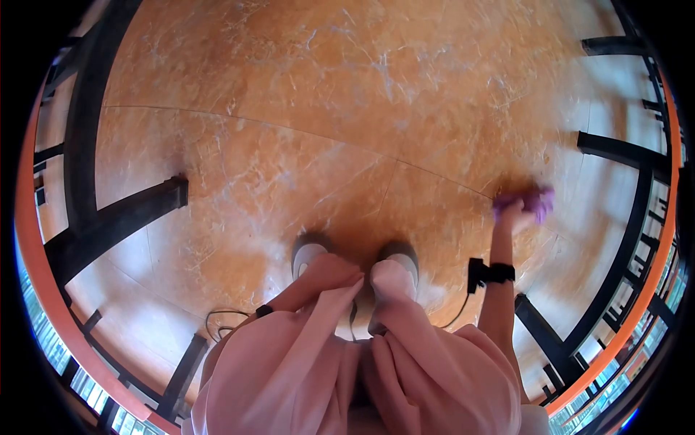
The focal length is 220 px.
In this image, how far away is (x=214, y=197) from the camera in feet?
1.347

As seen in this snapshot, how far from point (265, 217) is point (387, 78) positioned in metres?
0.362

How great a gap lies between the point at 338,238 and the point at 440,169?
24.7 cm

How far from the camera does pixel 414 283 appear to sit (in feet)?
1.472

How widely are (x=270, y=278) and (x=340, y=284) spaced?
207mm

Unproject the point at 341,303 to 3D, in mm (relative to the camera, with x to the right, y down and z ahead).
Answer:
(-19, 116, 290)

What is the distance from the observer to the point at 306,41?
1.038 ft

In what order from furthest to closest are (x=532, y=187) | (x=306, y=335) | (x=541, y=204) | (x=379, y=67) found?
1. (x=532, y=187)
2. (x=541, y=204)
3. (x=379, y=67)
4. (x=306, y=335)

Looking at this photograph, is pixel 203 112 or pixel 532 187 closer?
pixel 203 112

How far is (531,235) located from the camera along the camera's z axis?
1.605 ft

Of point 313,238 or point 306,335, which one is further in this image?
point 313,238

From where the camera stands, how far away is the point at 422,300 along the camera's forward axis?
530mm

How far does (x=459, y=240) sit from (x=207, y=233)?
591 mm

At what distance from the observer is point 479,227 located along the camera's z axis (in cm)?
46.5

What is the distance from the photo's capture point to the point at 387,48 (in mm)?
330

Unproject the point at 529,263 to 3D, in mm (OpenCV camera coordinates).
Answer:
(543, 140, 528)

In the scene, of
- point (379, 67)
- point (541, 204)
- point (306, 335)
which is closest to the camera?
point (306, 335)

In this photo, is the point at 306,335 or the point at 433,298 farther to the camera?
the point at 433,298

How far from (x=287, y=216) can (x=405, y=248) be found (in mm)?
256

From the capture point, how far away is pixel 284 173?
0.403m

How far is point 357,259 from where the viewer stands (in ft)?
1.528

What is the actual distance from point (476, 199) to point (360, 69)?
0.359 meters

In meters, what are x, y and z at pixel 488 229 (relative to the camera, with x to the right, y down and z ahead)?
(0.322, 0.026, 0.466)
